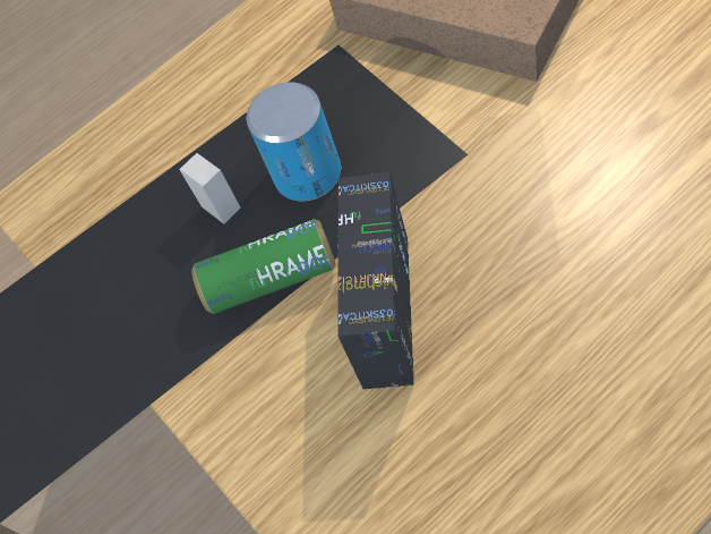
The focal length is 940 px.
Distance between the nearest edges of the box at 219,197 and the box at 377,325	142 millimetres
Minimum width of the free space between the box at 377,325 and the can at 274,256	22 millimetres
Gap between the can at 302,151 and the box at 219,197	43 millimetres
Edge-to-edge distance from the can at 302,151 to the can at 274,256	46 millimetres
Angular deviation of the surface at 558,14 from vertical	1 degree
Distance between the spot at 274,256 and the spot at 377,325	172 millimetres
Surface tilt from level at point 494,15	0 degrees
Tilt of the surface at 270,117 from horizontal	0 degrees
